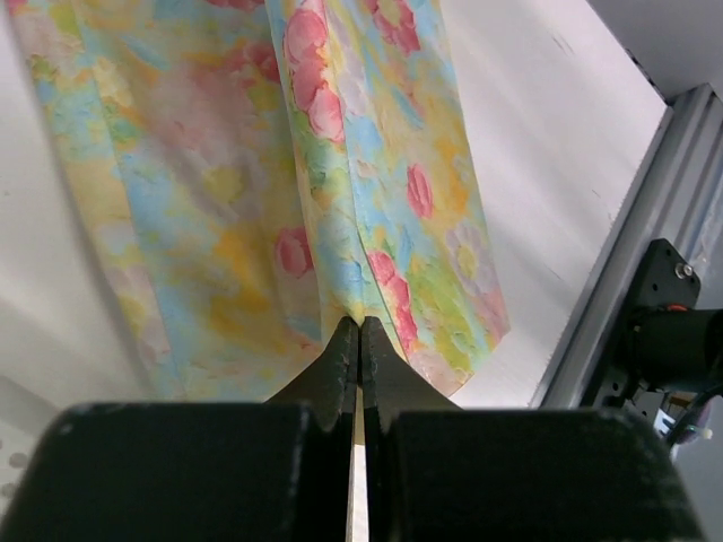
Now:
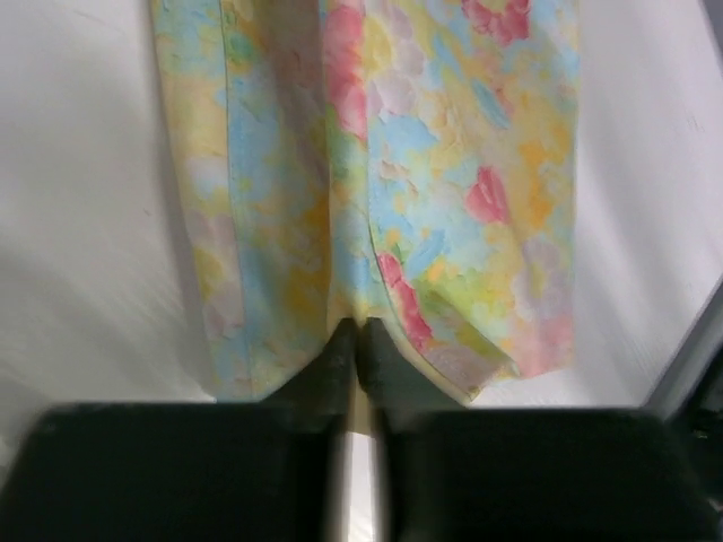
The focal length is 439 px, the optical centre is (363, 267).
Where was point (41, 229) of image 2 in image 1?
out of view
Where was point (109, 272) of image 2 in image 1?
out of view
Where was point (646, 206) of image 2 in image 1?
[527, 120]
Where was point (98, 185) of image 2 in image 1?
out of view
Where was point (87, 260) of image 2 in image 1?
out of view
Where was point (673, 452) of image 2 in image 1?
on the gripper
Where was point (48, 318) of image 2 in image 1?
out of view
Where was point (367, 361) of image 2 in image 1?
on the gripper
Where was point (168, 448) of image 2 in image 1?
on the gripper
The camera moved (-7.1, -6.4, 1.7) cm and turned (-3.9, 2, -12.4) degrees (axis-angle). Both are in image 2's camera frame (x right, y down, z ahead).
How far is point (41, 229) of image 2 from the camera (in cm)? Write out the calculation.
Match in image 1: out of view, so can't triangulate
Estimated depth ≈ 15.6 cm
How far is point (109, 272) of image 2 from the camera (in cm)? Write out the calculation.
Match in image 1: out of view, so can't triangulate
Estimated depth ≈ 16.6 cm
